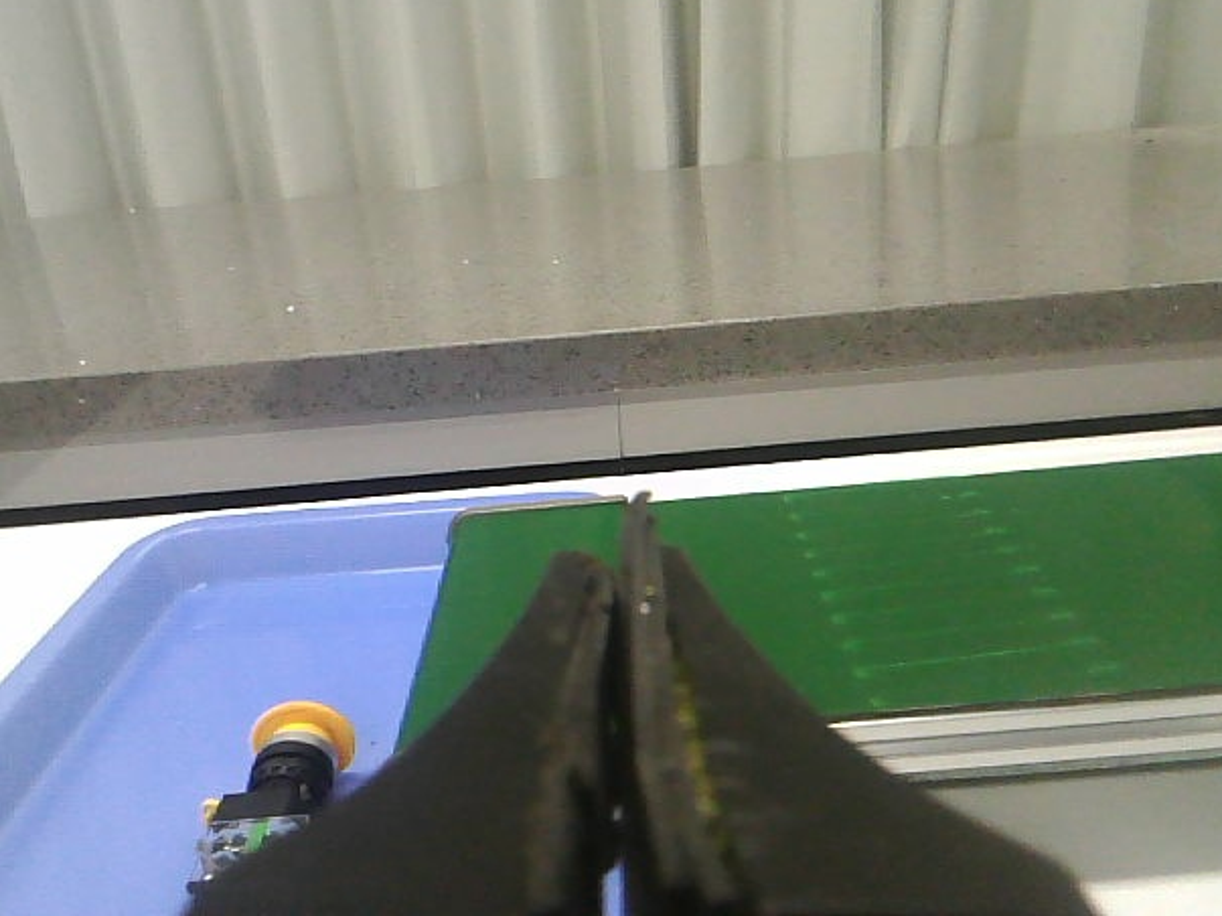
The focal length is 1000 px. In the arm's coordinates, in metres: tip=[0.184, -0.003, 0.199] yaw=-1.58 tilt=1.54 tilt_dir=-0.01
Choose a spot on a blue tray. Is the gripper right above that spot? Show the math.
Blue tray: at (108, 675)
Where the gripper would land: below the picture
Offset right in the picture ≈ -0.221 m
Offset up in the picture ≈ 0.261 m
Picture right, in the arm's axes = (cos(yaw), sin(yaw)) = (cos(-1.58), sin(-1.58)) = (-0.009, -1.000)
Picture up, in the arm's axes = (-sin(yaw), cos(yaw)) = (1.000, -0.009)
Move = offset right * picture right + offset up * picture up = -0.221 * (-0.009, -1.000) + 0.261 * (1.000, -0.009) = (0.263, 0.219) m
Target = tip + move = (0.184, -0.003) + (0.263, 0.219) = (0.447, 0.216) m
Length of the move = sqrt(0.263^2 + 0.219^2) = 0.342 m
Lined up (within 0.02 m)? 0.342 >= 0.02, so no
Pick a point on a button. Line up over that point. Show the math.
Button: at (292, 765)
Where the gripper would land: below the picture
Offset right in the picture ≈ -0.113 m
Offset up in the picture ≈ 0.171 m
Picture right, in the arm's axes = (cos(yaw), sin(yaw)) = (cos(-1.58), sin(-1.58)) = (-0.009, -1.000)
Picture up, in the arm's axes = (-sin(yaw), cos(yaw)) = (1.000, -0.009)
Move = offset right * picture right + offset up * picture up = -0.113 * (-0.009, -1.000) + 0.171 * (1.000, -0.009) = (0.172, 0.111) m
Target = tip + move = (0.184, -0.003) + (0.172, 0.111) = (0.356, 0.108) m
Length of the move = sqrt(0.172^2 + 0.111^2) = 0.205 m
Already lined up (within 0.02 m)? 0.205 >= 0.02, so no
